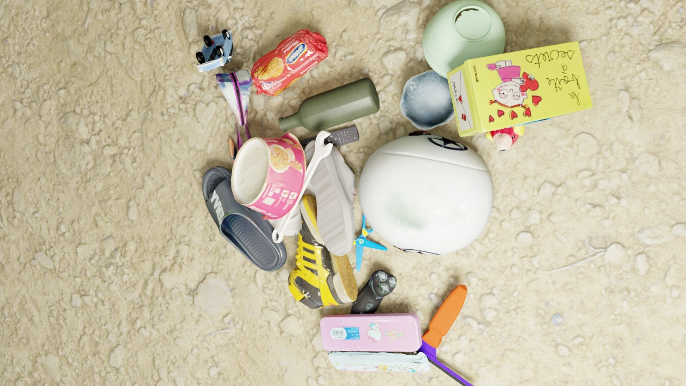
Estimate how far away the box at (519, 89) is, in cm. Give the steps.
Opposite edges: (451, 99), (585, 72)
Actual size across the view ~ 23.1 cm
Apparent size = sqrt((585 - 451)**2 + (99 - 72)**2) = 137 px
Focal length ~ 490 px
Distance = focal length * actual size / apparent size = 490 * 23.1 / 137 = 82.6 cm
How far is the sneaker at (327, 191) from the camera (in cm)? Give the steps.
Opposite edges: (333, 147), (336, 255)
Actual size across the view ~ 21.6 cm
Apparent size = sqrt((336 - 333)**2 + (255 - 147)**2) = 108 px
Distance = focal length * actual size / apparent size = 490 * 21.6 / 108 = 98.0 cm
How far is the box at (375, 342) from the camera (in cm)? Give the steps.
Opposite edges: (321, 341), (422, 341)
Actual size across the view ~ 20.7 cm
Apparent size = 422 - 321 = 101 px
Distance = focal length * actual size / apparent size = 490 * 20.7 / 101 = 100.4 cm
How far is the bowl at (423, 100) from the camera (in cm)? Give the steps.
Opposite edges: (427, 70), (427, 130)
Actual size across the view ~ 11.4 cm
Apparent size = 130 - 70 = 60 px
Distance = focal length * actual size / apparent size = 490 * 11.4 / 60 = 93.1 cm
